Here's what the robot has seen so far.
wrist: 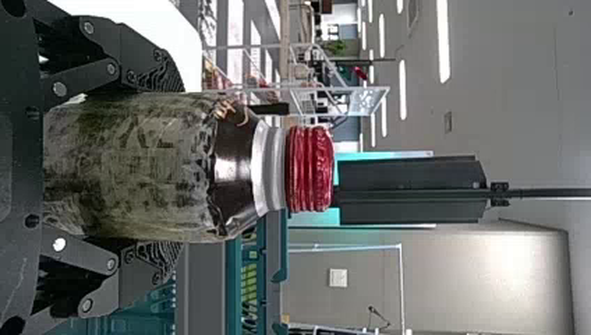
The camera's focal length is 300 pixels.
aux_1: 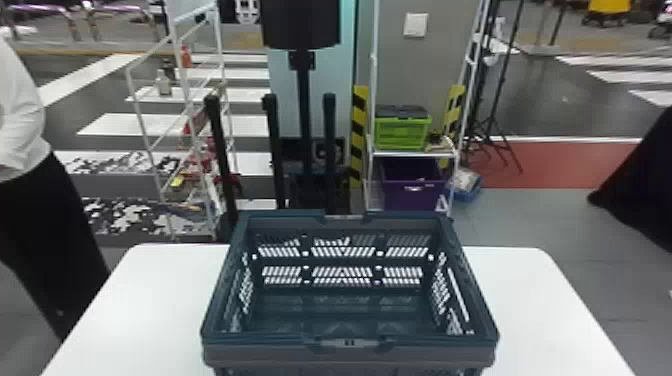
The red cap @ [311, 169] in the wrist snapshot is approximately 2.1 cm in width.
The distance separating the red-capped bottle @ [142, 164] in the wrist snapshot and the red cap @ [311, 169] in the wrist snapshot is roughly 6.8 cm.
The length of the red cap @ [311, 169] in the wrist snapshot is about 4.0 cm.
